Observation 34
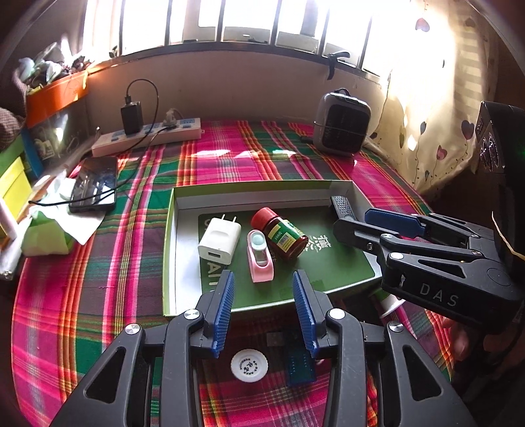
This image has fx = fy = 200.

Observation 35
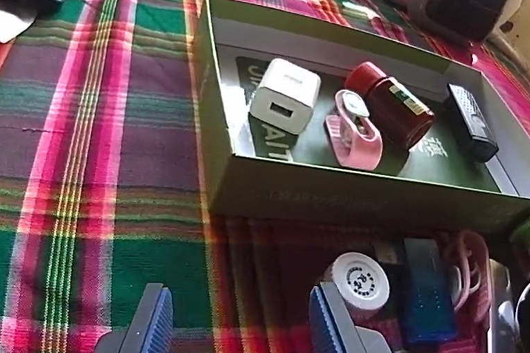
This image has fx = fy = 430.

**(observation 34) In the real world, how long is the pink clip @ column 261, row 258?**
51 millimeters

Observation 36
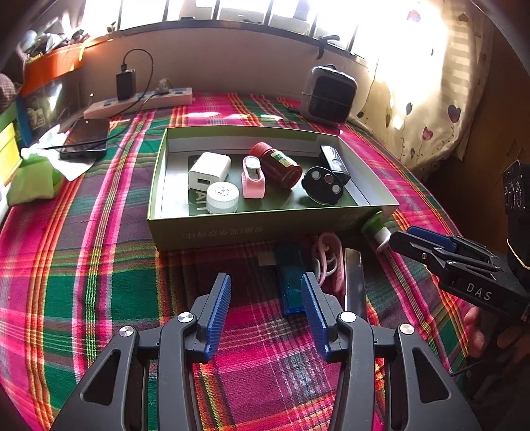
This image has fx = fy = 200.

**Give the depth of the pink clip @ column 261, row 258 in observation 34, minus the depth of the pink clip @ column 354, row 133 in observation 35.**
-32 millimeters

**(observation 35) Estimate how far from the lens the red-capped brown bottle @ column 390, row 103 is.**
241 millimeters

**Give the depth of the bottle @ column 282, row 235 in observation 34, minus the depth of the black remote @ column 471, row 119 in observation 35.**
-81 millimeters

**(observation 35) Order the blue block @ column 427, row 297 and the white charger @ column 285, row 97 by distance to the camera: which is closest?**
the blue block

